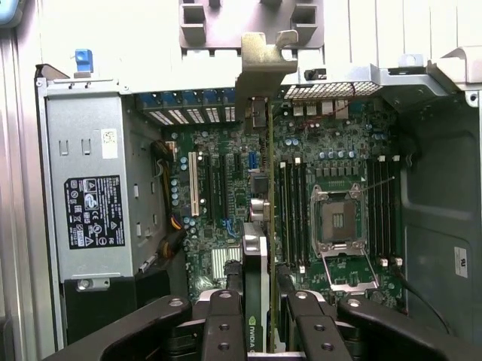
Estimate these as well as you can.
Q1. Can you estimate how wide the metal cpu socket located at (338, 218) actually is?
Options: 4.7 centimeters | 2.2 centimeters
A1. 4.7 centimeters

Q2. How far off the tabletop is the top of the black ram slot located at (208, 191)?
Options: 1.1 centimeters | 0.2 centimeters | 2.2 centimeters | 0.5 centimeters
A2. 2.2 centimeters

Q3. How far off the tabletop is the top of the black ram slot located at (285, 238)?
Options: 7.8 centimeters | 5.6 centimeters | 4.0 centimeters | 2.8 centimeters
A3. 2.8 centimeters

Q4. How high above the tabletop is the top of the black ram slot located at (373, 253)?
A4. 1.9 centimeters

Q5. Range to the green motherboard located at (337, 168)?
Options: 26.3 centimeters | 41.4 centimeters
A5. 41.4 centimeters

